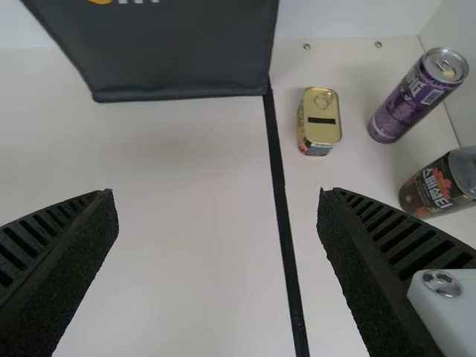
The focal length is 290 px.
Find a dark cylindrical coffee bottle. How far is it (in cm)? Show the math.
Location: (435, 187)
Edge pixels: (433, 162), (450, 212)
Size in pixels = √((450 - 433)² + (212 - 162)²) = 53 px
True size ≈ 6.7 cm
Depth = focal length · true size / size in pixels = 290 · 6.7 / 53 = 36.7 cm
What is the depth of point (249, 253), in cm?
40.9
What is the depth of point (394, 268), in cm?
7.2
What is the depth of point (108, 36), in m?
0.374
